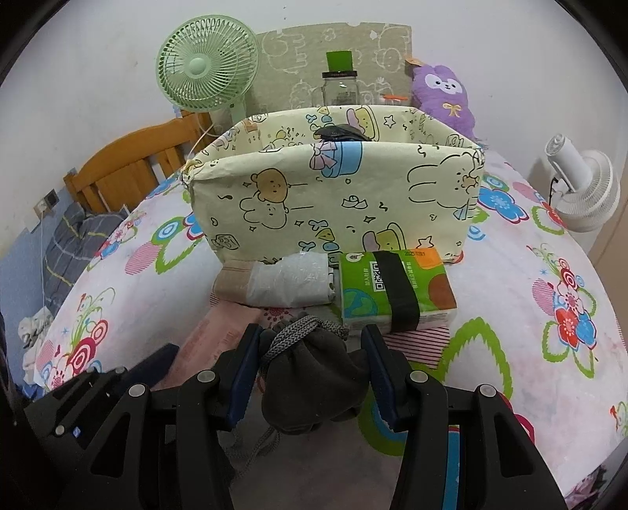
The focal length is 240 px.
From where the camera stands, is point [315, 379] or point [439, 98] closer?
Going with point [315, 379].
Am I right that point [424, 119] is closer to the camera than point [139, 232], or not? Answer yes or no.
yes
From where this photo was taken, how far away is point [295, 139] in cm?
It's roughly 23.8cm from the lens.
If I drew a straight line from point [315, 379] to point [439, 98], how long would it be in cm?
Around 54.4cm, point to point.
